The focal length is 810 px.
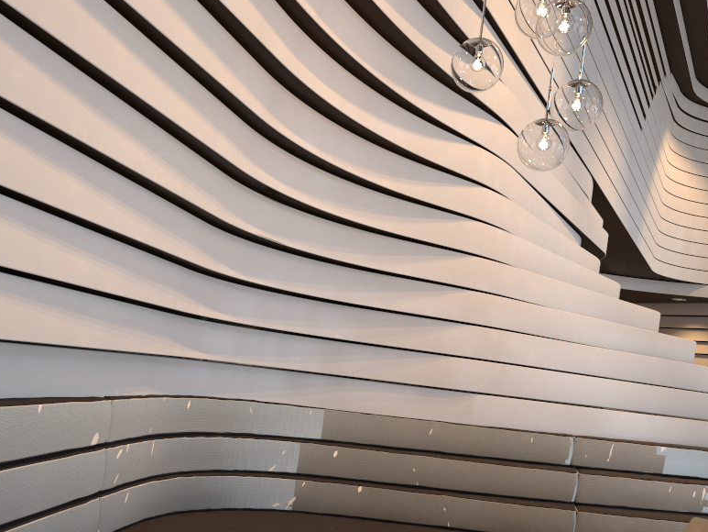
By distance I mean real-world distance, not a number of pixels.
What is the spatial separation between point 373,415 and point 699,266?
8602mm

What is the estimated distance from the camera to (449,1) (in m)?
3.72

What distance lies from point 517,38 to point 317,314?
1.84 meters

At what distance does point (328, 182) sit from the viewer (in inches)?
145

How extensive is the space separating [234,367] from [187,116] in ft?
5.09

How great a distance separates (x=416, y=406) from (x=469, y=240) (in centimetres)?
91

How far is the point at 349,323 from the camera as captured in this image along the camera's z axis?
13.3 feet

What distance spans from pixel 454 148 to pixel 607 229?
16.3 ft

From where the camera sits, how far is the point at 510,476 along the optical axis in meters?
4.17

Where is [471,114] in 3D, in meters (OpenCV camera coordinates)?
(0.58, -0.75, 4.23)

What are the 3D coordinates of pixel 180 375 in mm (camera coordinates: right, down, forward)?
(-773, 484, 3549)

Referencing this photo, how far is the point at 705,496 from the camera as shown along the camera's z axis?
4473 millimetres

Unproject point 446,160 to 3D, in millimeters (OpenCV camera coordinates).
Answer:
(452, -507, 4120)

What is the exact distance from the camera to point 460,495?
4.06 metres

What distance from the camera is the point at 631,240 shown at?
9.07 meters

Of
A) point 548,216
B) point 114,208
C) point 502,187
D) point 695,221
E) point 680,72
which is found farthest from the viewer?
point 695,221

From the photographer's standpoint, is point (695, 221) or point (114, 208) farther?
point (695, 221)

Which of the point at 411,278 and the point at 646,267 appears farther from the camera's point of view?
the point at 646,267

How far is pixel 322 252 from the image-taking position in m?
3.79

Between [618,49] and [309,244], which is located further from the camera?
[618,49]

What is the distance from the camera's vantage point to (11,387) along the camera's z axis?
7.55 ft

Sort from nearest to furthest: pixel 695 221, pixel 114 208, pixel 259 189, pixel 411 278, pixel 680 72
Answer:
1. pixel 114 208
2. pixel 259 189
3. pixel 411 278
4. pixel 680 72
5. pixel 695 221

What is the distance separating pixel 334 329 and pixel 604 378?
2166 mm
